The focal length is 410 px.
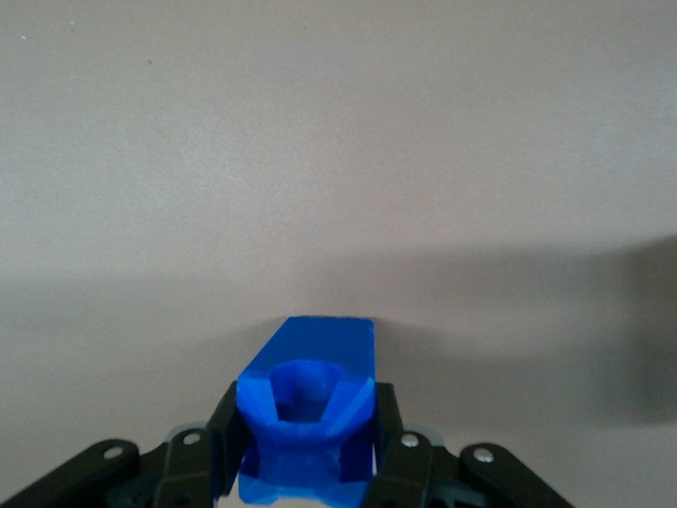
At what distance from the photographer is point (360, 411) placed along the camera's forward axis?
0.127 metres

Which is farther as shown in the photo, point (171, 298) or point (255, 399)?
point (171, 298)

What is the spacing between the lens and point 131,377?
228mm

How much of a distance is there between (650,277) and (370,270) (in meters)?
0.143

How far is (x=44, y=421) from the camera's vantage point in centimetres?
23.4

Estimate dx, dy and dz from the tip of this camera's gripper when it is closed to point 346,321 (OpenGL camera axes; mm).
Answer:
(11, 19, -55)

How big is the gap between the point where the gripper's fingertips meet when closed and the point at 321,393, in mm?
17

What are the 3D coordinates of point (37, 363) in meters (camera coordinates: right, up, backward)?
(-0.175, -0.062, -0.231)

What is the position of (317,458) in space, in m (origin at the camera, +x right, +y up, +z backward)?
(-0.008, -0.062, -0.123)

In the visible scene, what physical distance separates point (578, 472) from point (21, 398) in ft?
1.037

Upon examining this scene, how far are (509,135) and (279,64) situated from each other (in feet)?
0.400

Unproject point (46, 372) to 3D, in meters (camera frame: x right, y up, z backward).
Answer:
(-0.170, -0.067, -0.231)

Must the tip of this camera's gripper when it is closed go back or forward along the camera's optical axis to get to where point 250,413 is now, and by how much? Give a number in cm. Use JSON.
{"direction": "back", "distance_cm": 3.0}

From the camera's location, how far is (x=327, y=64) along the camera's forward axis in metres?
0.206

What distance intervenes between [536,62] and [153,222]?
21.3 centimetres

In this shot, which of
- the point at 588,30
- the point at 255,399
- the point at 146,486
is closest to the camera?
the point at 146,486

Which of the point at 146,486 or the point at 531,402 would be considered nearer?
the point at 146,486

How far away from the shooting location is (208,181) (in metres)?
0.215

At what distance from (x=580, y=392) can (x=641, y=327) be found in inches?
1.81

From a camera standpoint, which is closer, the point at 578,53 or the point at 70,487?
the point at 70,487

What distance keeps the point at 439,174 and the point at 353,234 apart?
0.054 meters

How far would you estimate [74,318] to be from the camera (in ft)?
0.744

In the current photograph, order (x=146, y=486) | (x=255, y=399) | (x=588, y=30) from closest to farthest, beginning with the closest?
1. (x=146, y=486)
2. (x=255, y=399)
3. (x=588, y=30)

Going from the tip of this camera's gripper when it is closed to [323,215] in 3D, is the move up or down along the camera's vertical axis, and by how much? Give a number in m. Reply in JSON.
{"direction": "up", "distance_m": 0.074}

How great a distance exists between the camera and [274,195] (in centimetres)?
21.4

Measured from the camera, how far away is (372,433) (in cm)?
12.8

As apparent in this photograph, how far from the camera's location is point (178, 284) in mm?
221
